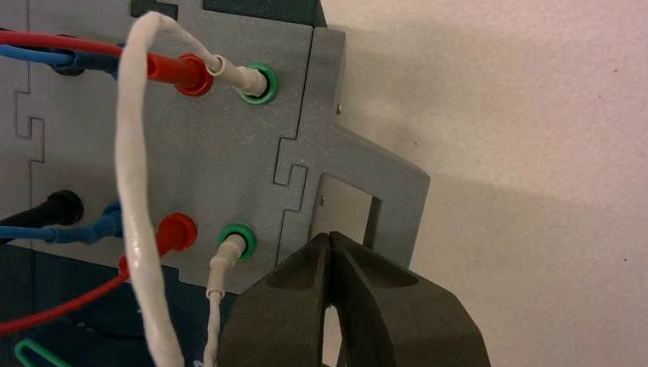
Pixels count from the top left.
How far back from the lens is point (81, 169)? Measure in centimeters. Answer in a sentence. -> Measured from the camera, point (81, 169) is 12.7 cm away.
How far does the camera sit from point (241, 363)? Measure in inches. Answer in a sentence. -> In camera coordinates, point (241, 363) has a depth of 2.7 in.
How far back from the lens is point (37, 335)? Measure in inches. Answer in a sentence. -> Along the camera's viewing axis, point (37, 335) is 5.5 in out.
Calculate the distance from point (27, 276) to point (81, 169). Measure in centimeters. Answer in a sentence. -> The distance from point (27, 276) to point (81, 169) is 5.4 cm.
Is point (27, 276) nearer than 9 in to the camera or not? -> yes
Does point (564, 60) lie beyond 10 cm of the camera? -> yes
